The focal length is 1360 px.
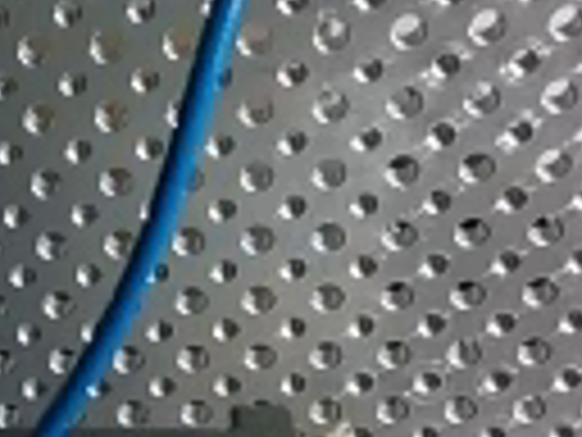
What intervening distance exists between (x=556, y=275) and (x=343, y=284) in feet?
0.197

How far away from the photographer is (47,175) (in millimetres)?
393

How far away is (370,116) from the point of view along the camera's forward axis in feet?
1.270

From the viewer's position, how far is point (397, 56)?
38.0cm

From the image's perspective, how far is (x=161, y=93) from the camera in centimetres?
38.1

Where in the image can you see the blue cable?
(202, 97)

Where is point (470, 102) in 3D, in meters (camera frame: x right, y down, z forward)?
(0.048, -0.031, 0.389)

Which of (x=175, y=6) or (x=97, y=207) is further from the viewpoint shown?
(x=97, y=207)

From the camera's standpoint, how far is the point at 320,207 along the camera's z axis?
39.9 centimetres

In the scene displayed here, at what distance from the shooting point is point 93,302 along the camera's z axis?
0.408 metres

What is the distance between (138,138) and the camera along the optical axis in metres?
0.386

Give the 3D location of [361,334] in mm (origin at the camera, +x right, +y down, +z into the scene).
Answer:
(21, 35, 419)

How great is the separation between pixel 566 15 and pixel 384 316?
9.9 centimetres

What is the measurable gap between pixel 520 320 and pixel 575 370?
0.081ft

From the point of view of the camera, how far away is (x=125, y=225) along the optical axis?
0.397 m

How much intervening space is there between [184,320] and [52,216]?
0.052 metres
